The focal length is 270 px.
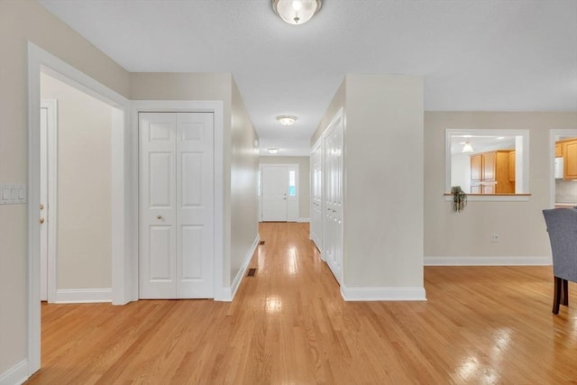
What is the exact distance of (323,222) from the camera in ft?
15.1

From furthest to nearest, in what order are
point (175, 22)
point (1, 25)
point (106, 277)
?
point (106, 277) → point (175, 22) → point (1, 25)

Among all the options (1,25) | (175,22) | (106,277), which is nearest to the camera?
(1,25)

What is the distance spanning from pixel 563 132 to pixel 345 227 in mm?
4185

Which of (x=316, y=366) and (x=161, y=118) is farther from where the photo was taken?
(x=161, y=118)

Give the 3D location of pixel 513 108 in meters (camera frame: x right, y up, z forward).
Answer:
(3.46, 1.29, 4.12)

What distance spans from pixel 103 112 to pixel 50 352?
2192 mm

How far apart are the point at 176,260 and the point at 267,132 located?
3.71m

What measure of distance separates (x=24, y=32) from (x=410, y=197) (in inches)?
133

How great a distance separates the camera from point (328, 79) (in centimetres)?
302

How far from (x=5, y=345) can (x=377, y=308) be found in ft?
9.11

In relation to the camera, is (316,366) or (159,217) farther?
(159,217)

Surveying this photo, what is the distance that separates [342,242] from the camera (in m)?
3.05

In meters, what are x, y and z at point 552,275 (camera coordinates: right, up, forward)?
(3.64, -1.14, 3.70)

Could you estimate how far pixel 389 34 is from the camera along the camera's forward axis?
2158 millimetres

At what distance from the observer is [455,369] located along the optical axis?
5.80 ft

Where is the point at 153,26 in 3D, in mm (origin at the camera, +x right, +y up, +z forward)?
(-1032, 1270, 2055)

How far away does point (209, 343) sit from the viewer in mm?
2070

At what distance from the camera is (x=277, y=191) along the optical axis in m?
9.99

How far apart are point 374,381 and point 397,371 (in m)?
0.21

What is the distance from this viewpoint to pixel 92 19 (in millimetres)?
1967

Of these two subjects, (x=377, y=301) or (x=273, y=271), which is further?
(x=273, y=271)

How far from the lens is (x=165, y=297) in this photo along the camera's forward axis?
2.88 meters
